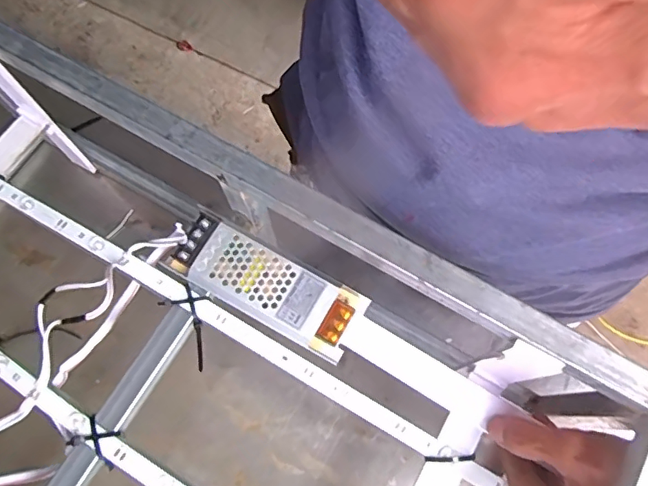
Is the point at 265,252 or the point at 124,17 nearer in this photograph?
the point at 265,252

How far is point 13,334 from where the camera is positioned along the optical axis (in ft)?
1.627

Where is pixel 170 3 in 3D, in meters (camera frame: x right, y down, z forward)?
(-0.458, -0.718, 1.523)

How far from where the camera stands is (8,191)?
42.6 centimetres

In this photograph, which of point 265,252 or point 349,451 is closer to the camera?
point 265,252

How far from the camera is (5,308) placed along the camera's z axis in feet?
1.643

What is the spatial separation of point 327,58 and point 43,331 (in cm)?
27.3

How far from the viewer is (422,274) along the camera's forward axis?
30.2 cm

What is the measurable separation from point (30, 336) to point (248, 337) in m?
0.257

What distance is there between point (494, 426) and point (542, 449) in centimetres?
4.5

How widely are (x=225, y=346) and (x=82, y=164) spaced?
9.73 inches

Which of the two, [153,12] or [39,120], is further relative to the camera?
[153,12]

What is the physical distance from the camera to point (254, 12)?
1.495m

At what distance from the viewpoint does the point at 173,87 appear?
1447mm

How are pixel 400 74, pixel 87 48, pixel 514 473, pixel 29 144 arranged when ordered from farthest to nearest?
pixel 87 48 → pixel 29 144 → pixel 514 473 → pixel 400 74

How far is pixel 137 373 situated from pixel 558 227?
295 mm

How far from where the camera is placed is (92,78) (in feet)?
1.137

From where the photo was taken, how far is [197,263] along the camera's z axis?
36.8cm

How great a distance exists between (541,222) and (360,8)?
0.478ft

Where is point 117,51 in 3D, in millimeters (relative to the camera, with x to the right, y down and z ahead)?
(-607, -565, 1499)

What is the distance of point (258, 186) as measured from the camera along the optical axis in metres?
0.319

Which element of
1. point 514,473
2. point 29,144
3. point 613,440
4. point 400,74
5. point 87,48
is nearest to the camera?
point 400,74

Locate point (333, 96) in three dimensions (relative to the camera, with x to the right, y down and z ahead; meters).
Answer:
(0.006, -0.090, 0.313)
